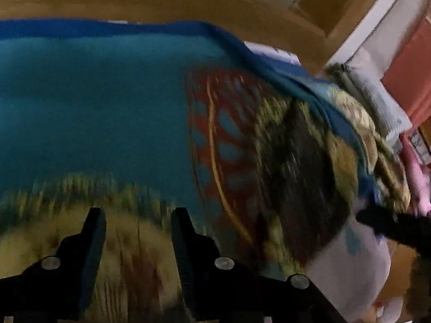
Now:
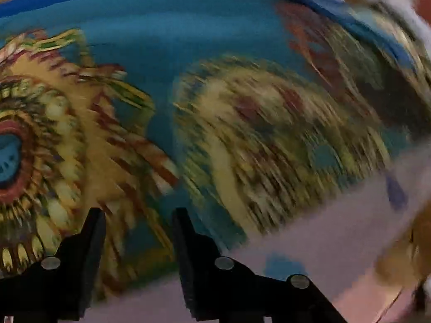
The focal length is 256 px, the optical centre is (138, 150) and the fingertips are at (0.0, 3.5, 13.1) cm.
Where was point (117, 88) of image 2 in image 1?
out of view
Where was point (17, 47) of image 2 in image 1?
out of view
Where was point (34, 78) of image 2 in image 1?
out of view
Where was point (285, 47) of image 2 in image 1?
[179, 154]
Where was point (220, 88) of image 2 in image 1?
[12, 257]
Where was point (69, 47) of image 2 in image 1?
out of view
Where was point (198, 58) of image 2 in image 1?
[18, 183]
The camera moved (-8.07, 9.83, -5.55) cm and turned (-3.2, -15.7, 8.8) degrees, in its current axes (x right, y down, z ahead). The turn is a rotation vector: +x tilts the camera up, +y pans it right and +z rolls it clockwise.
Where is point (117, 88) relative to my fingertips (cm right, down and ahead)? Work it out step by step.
In image 1: out of view, so can't triangulate
Estimated depth ≈ 18.7 cm
Right of the camera ≈ -1.6 cm
Down from the camera ≈ -4.7 cm
From the fingertips = (right, down, depth) - fingertips = (-1.6, -4.7, 18.7) - (0.0, 3.5, 13.1) = (-1.6, -8.2, 5.6) cm
Is that point where the fingertips would close? no
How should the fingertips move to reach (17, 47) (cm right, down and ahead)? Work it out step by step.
In image 1: out of view, so can't triangulate
Estimated depth ≈ 21.4 cm
Right of the camera ≈ -11.8 cm
Down from the camera ≈ -10.0 cm
From the fingertips = (right, down, depth) - fingertips = (-11.8, -10.0, 21.4) - (0.0, 3.5, 13.1) = (-11.8, -13.5, 8.3) cm
Is that point where the fingertips would close? no
